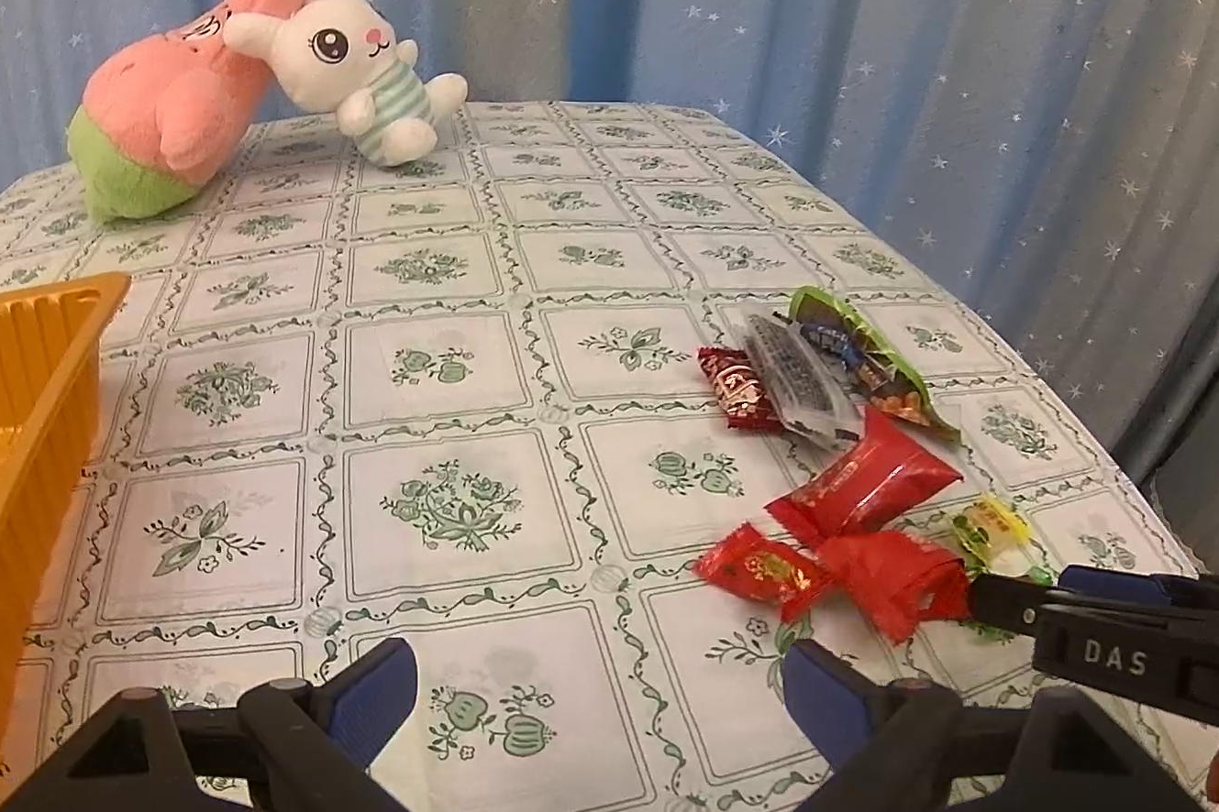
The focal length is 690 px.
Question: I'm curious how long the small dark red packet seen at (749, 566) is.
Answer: Best guess, 41 millimetres.

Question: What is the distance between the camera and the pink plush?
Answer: Maybe 332 millimetres.

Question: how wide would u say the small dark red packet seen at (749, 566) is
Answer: Around 23 millimetres, I'd say.

